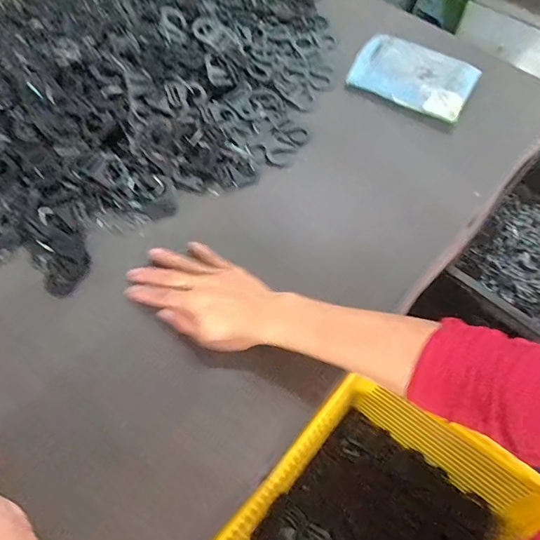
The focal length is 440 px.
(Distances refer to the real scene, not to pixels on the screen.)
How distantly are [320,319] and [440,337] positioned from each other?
0.103m

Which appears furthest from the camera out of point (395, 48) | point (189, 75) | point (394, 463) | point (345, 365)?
point (395, 48)

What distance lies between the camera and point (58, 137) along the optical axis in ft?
1.678

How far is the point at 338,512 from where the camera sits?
0.456 m

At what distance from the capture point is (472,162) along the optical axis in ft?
1.850

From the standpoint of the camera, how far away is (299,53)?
2.183 ft

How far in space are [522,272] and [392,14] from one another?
49.2cm

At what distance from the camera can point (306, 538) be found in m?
0.444

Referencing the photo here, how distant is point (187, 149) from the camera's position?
52.9 centimetres

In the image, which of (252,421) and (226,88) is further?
(226,88)

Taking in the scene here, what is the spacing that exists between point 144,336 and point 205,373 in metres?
0.075

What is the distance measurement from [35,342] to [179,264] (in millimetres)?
160

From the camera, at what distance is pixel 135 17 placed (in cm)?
61.3

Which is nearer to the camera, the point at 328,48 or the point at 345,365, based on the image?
the point at 345,365

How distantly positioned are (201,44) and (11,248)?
37.0 cm

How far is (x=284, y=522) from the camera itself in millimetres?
455

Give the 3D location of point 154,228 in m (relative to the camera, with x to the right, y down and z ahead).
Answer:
(-0.133, -0.047, 0.504)

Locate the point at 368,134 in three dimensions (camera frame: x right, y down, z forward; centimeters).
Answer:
(13.3, -18.3, 58.6)

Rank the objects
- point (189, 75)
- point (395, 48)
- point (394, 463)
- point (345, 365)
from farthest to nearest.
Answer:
point (395, 48) > point (189, 75) > point (394, 463) > point (345, 365)

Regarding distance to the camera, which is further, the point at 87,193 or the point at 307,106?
the point at 307,106

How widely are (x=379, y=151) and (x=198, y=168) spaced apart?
0.793ft

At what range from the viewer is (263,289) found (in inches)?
16.78

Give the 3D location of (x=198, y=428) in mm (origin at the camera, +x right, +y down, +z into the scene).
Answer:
(-65, 144, 396)
